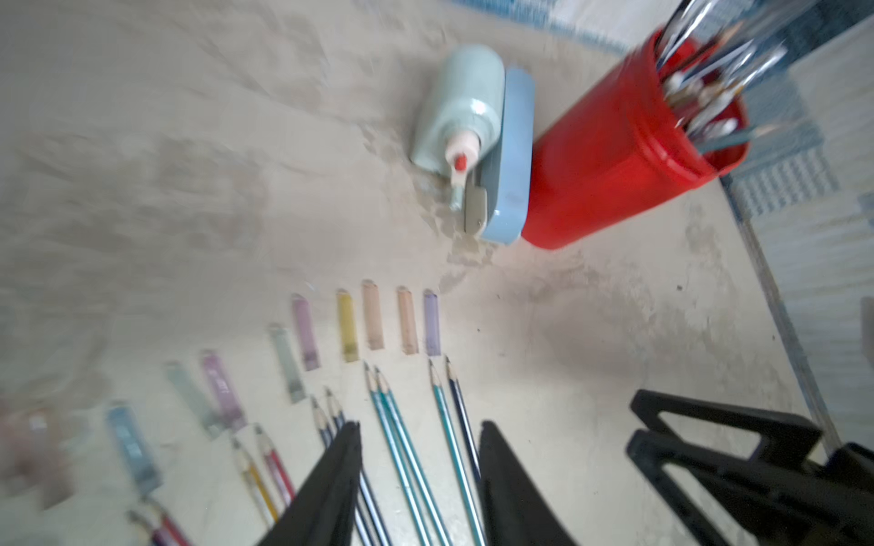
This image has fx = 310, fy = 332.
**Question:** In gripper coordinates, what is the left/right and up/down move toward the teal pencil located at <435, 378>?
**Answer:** 0.010 m right; 0.099 m down

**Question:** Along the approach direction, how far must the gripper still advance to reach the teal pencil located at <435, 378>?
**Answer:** 0.118 m

